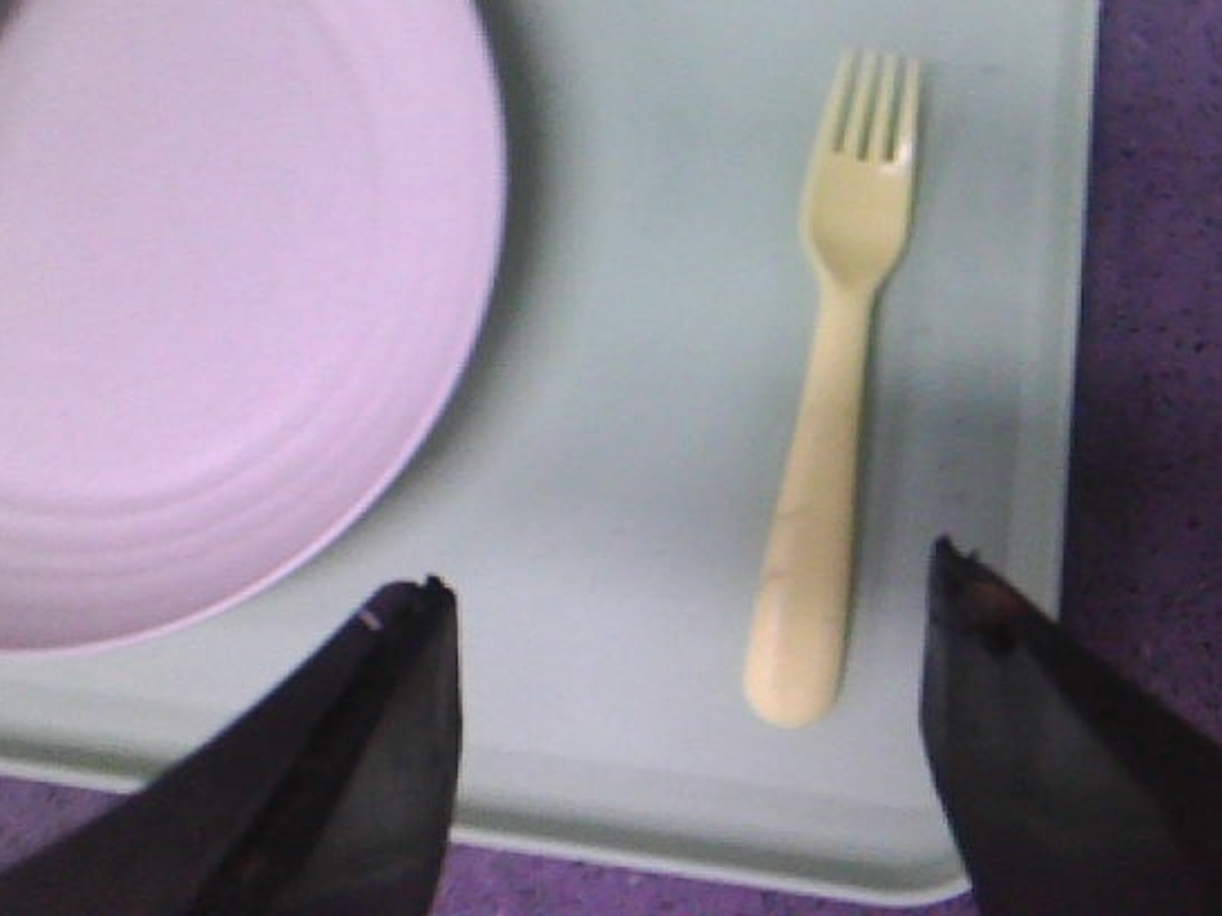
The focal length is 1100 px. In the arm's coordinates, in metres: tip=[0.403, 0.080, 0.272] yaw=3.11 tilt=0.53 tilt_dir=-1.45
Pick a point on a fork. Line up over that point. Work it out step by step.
Fork: pixel (838, 425)
Where the gripper would land: (743, 586)
Gap right in the picture ≈ 0.025 m
Gap up in the picture ≈ 0.039 m
Picture right, in the arm's axes = (cos(yaw), sin(yaw)) = (cos(3.11), sin(3.11)) = (-1.000, 0.032)
Picture up, in the arm's axes = (-sin(yaw), cos(yaw)) = (-0.032, -1.000)
Move = gap right × picture right + gap up × picture up = 0.025 × (-1.000, 0.032) + 0.039 × (-0.032, -1.000) = (-0.026, -0.038) m
Target = tip + move = (0.403, 0.080) + (-0.026, -0.038) = (0.377, 0.042) m
Length of the move = √((-0.026)² + (-0.038)²) = 0.046 m
Lined up before moving (within 0.02 m)? 0.046 ≥ 0.02, so no
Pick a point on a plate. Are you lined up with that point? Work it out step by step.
Plate: pixel (182, 246)
Where the gripper would land: (743, 586)
Gap right in the picture ≈ -0.142 m
Gap up in the picture ≈ 0.090 m
Picture right, in the arm's axes = (cos(yaw), sin(yaw)) = (cos(3.11), sin(3.11)) = (-1.000, 0.032)
Picture up, in the arm's axes = (-sin(yaw), cos(yaw)) = (-0.032, -1.000)
Move = gap right × picture right + gap up × picture up = -0.142 × (-1.000, 0.032) + 0.090 × (-0.032, -1.000) = (0.139, -0.095) m
Target = tip + move = (0.403, 0.080) + (0.139, -0.095) = (0.542, -0.015) m
Length of the move = √(0.139² + (-0.095)²) = 0.168 m
Lined up (within 0.02 m)? 0.168 ≥ 0.02, so no
